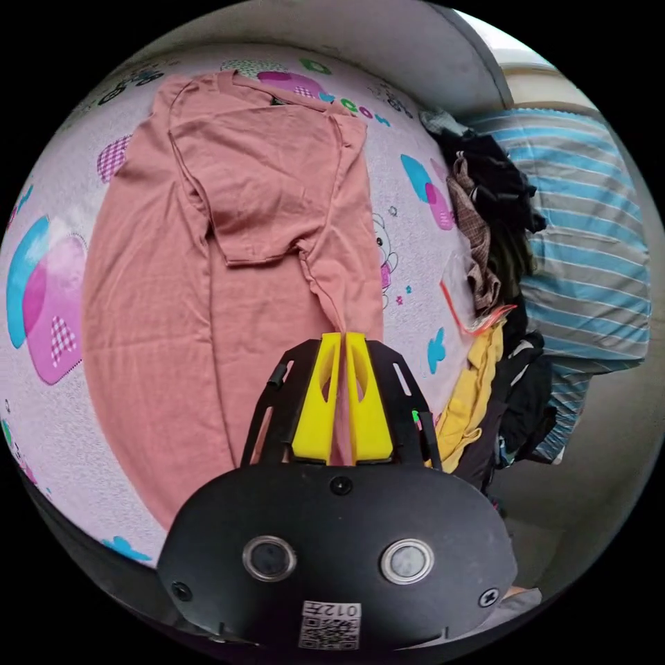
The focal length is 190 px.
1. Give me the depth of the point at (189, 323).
12.4 centimeters
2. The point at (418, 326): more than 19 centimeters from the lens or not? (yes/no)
yes
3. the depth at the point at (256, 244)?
14.4 centimeters
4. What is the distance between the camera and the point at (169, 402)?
11.5 centimeters
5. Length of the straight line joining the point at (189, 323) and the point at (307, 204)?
14.8 centimeters
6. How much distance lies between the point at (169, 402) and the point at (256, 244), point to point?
14.8 centimeters
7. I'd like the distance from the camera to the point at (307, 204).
15.9 centimeters
